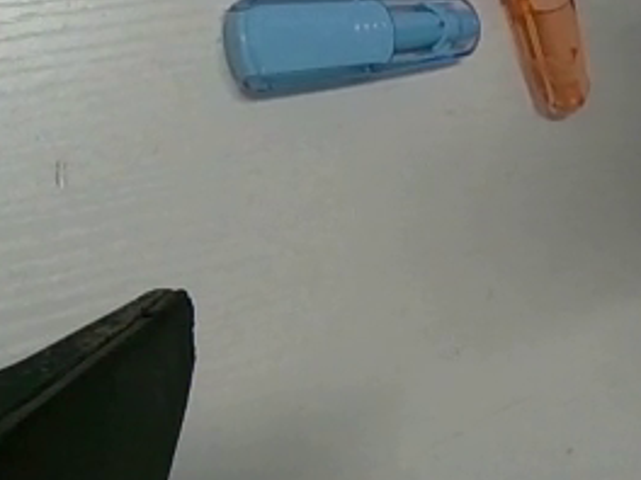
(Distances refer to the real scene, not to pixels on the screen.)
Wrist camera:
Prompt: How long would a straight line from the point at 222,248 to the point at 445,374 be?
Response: The segment joining the point at 222,248 and the point at 445,374 has a length of 8.8 cm.

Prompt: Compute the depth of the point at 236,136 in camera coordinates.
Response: By my estimate, the point at 236,136 is 27.8 cm from the camera.

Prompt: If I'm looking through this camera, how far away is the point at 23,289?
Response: The distance between the lens and the point at 23,289 is 25.3 cm.

